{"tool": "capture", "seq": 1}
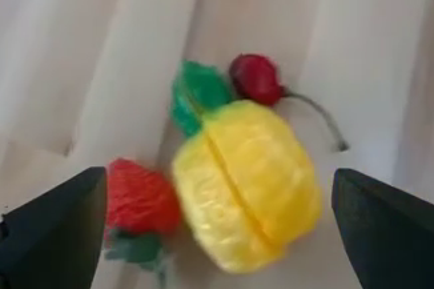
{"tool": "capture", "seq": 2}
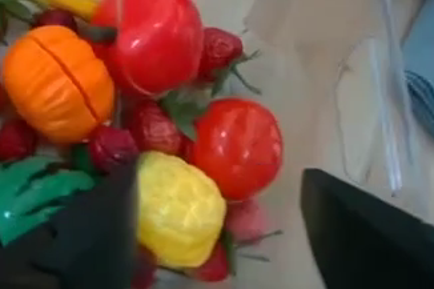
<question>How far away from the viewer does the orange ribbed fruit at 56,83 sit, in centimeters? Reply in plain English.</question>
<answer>The camera is 17.1 centimetres from the orange ribbed fruit at 56,83.</answer>
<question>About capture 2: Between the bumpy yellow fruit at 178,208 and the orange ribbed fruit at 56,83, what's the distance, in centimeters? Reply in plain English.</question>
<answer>7.5 centimetres or so.</answer>
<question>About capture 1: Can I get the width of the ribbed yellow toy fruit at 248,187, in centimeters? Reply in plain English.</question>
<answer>The ribbed yellow toy fruit at 248,187: about 4.6 centimetres.</answer>
